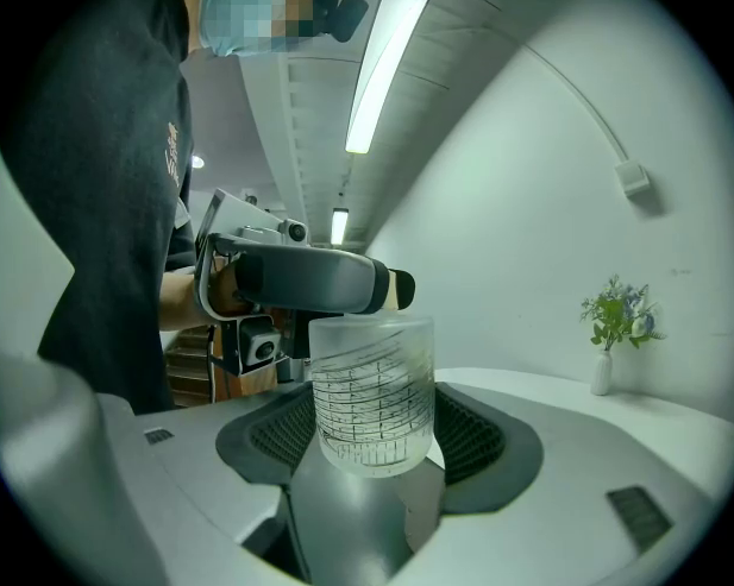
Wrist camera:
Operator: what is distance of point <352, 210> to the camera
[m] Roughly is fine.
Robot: 3.2 metres.
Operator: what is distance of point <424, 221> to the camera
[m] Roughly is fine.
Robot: 1.5 metres.
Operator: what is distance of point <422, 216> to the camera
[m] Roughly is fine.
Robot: 1.5 metres.
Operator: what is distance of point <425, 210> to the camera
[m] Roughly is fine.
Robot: 1.5 metres.
